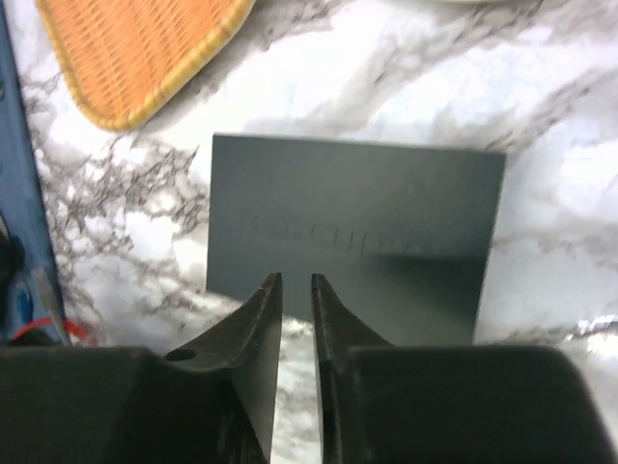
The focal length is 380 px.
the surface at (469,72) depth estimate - 0.18 meters.
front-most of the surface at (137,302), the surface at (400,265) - The surface at (400,265).
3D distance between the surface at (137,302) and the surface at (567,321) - 0.30 meters.
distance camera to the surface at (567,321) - 0.17 meters.
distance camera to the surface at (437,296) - 0.17 meters.
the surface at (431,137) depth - 0.19 meters.
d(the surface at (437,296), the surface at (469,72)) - 0.11 meters.
